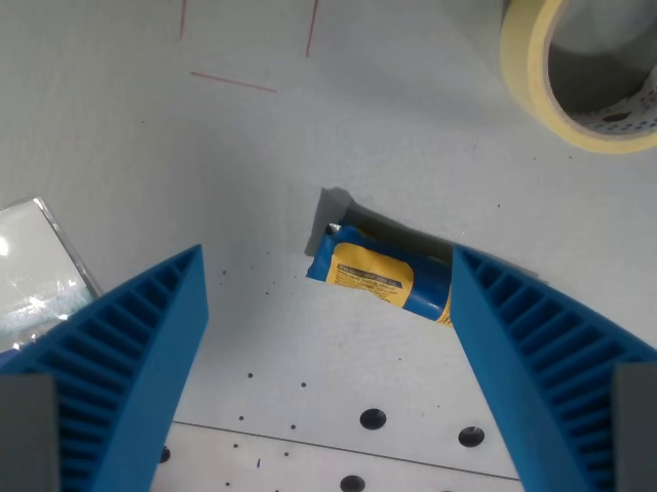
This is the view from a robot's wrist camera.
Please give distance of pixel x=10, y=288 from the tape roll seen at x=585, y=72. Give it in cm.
35 centimetres
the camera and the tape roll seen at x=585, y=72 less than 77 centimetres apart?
yes
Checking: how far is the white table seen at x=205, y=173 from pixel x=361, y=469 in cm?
24 centimetres
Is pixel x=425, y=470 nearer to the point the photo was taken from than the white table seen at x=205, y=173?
no
